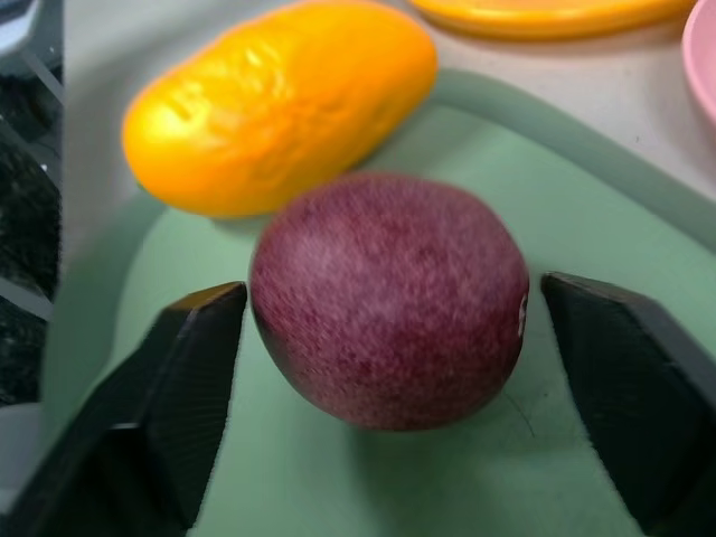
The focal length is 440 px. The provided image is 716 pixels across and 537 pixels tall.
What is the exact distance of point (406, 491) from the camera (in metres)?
0.104

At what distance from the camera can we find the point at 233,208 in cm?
14.3

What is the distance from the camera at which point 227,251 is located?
163 mm

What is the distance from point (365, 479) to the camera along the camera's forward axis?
4.23 inches

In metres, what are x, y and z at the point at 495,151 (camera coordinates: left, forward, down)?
(-0.052, 0.160, -0.042)

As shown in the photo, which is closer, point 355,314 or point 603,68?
point 355,314

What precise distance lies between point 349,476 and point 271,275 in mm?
56

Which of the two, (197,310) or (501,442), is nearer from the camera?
(197,310)

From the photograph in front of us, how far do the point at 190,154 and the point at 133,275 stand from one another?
64 millimetres

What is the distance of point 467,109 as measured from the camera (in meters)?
0.178

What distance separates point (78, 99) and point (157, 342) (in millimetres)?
314

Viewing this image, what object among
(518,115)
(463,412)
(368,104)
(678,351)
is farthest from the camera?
(518,115)

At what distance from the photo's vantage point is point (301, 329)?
3.31 inches

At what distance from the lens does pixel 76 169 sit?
248 millimetres

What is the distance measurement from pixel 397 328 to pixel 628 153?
4.74 inches

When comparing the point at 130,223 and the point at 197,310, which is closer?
the point at 197,310

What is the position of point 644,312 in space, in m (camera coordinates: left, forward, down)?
(-0.047, 0.069, 0.007)

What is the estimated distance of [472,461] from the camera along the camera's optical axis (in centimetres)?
10.4

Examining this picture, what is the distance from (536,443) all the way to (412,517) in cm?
3.4

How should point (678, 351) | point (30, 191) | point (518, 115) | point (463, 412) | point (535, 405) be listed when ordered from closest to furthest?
point (678, 351) → point (463, 412) → point (535, 405) → point (518, 115) → point (30, 191)

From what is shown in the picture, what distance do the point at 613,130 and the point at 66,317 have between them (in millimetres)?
216

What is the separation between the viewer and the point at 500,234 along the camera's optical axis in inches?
3.41

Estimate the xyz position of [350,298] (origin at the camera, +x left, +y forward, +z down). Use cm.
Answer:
(0.0, 8.0, 0.5)
